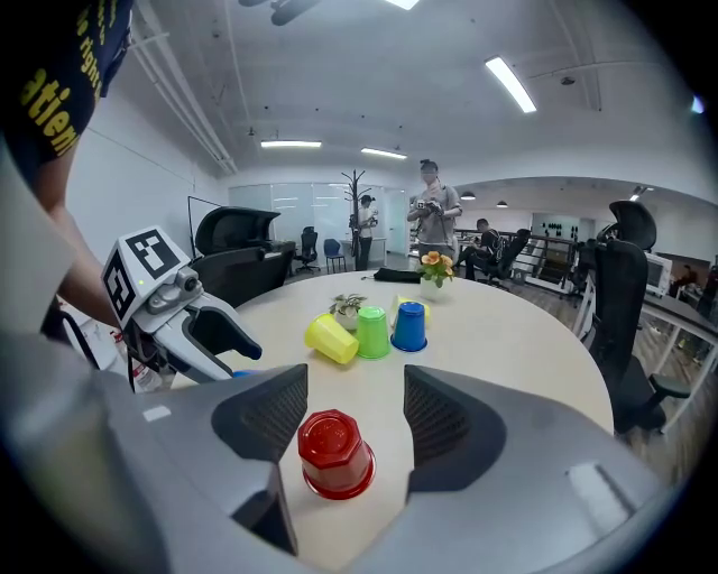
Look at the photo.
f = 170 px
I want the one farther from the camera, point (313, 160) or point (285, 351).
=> point (313, 160)
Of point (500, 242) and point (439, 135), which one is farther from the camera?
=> point (439, 135)
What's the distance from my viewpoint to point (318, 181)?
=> 3.97 m
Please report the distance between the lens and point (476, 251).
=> 2.53 m
